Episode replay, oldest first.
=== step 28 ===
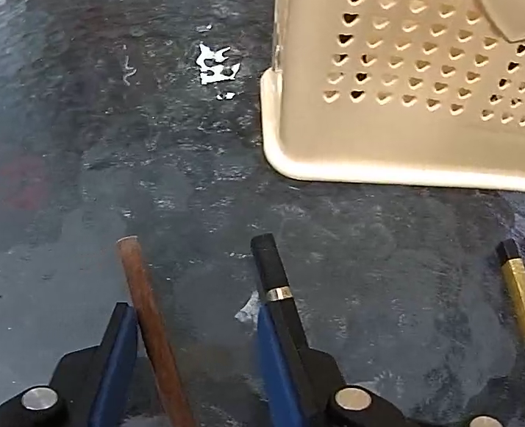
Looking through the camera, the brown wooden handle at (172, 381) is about 118 millimetres away.
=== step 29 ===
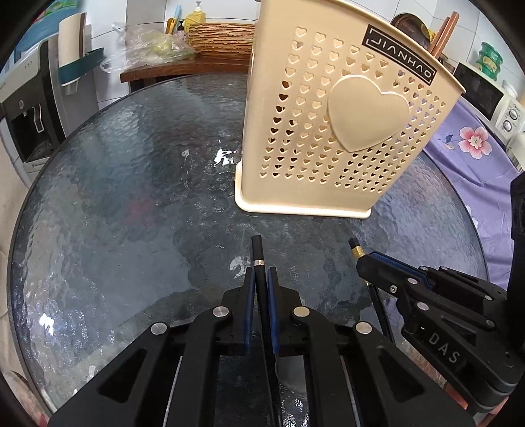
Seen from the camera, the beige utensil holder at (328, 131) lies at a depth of 103 millimetres.
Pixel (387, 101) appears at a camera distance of 80 millimetres.
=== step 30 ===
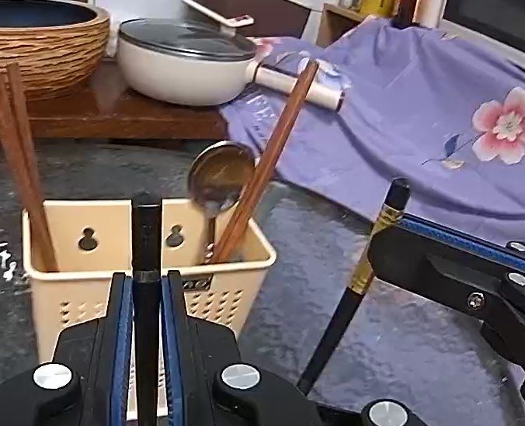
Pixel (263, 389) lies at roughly 80 millimetres from the camera.
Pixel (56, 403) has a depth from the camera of 72 millimetres.
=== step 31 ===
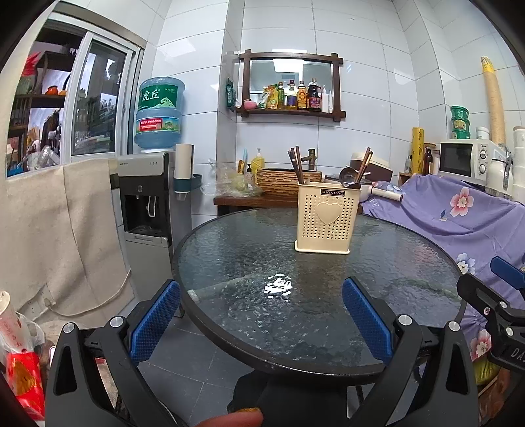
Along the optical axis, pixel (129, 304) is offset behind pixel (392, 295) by 666 millimetres.
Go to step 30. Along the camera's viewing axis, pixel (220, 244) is 320 millimetres out.
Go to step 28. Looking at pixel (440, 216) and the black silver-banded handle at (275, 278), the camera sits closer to the black silver-banded handle at (275, 278).
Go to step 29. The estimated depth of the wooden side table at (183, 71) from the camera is 469 millimetres.
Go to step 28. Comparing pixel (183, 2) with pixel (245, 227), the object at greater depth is pixel (183, 2).
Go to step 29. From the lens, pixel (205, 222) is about 152 millimetres away.
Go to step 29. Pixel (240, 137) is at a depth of 226 millimetres.
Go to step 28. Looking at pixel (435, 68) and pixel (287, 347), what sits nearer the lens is pixel (287, 347).
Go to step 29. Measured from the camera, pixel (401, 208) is 207 millimetres away.
